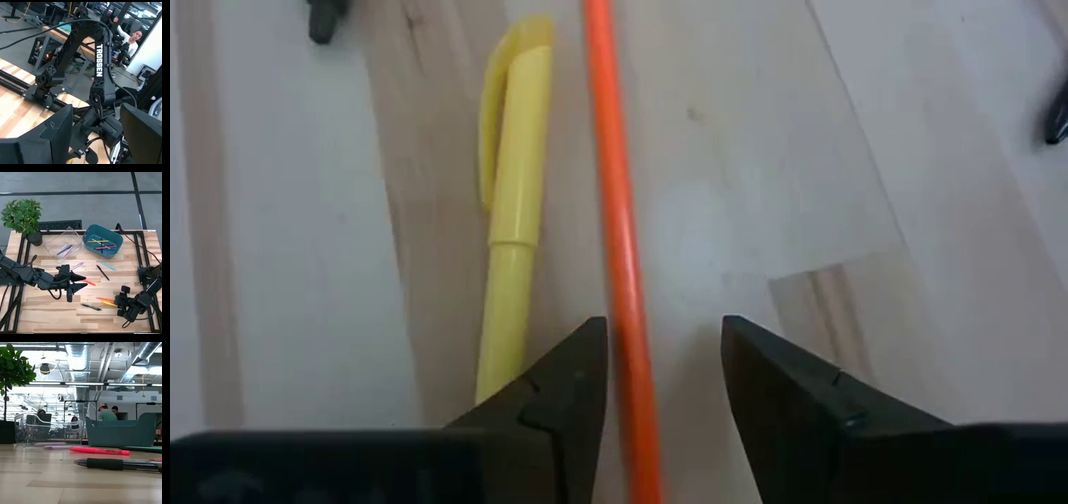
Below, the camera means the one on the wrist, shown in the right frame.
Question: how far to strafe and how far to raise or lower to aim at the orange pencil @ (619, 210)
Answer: 1.1cm left, then 2.6cm up.

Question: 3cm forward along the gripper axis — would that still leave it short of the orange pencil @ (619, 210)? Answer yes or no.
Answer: No.

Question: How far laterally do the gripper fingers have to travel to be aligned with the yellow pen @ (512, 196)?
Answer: 3.6cm left.

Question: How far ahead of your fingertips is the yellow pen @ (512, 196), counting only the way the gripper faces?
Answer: 1.0cm.

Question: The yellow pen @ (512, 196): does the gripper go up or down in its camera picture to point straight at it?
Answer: Up.

